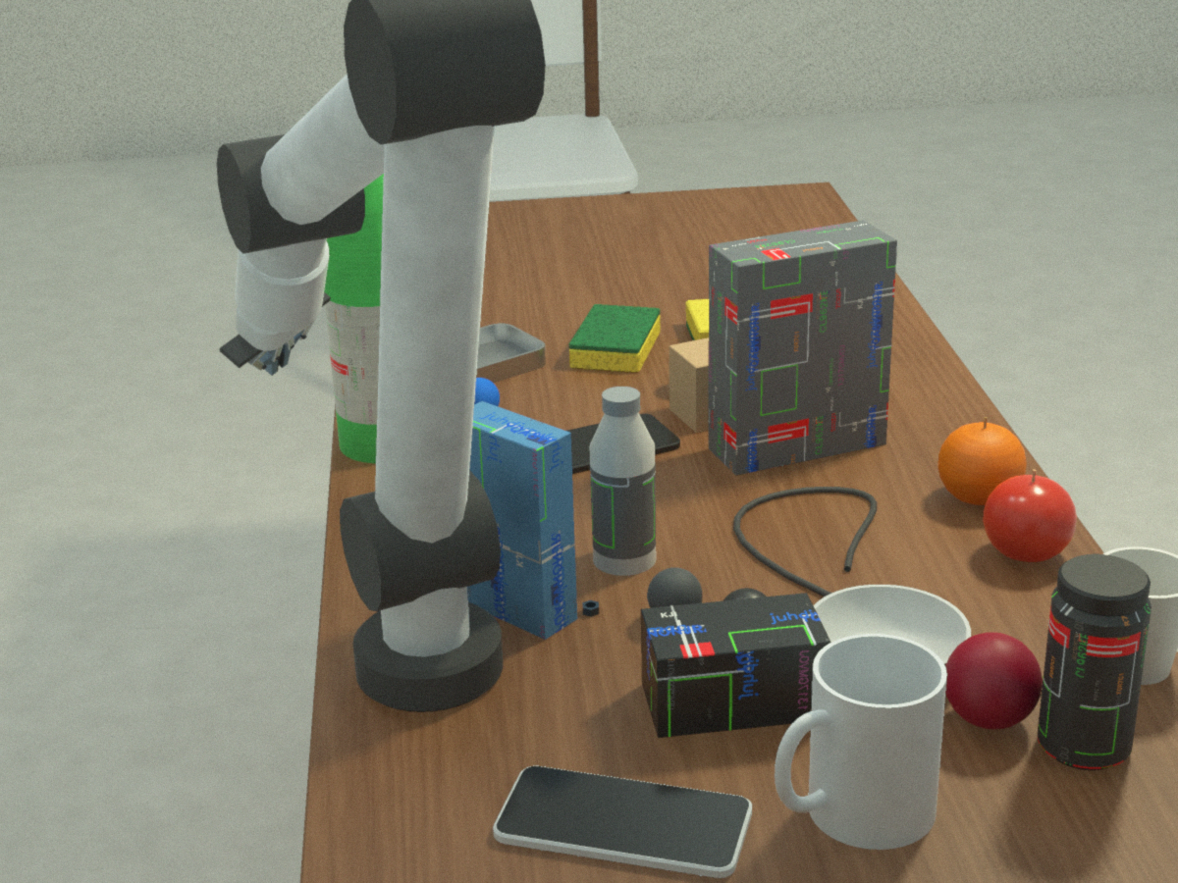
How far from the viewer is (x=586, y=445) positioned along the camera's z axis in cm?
159.9

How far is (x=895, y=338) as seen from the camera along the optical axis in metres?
1.826

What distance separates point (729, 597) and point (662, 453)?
32.3 centimetres

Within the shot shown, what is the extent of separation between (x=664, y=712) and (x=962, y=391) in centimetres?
64.3

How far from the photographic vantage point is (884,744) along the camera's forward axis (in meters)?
1.056

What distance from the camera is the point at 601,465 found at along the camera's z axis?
4.483ft

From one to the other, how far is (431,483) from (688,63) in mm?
3832

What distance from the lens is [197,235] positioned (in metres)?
4.137

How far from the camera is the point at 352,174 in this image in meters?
1.136

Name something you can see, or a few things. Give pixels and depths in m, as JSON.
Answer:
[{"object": "mug", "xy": [870, 743], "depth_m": 1.058}]

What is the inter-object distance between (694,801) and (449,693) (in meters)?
0.206

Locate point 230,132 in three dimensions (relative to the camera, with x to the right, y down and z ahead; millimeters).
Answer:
(-981, -844, 4732)

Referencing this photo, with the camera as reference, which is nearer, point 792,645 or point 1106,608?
point 1106,608

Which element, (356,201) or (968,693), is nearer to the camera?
(968,693)

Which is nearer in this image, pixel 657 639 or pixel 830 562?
pixel 657 639

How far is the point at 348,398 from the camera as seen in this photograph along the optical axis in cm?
157.7

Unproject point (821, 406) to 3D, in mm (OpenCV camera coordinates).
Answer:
(209, -31, 1558)

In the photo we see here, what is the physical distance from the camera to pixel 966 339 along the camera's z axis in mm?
3445
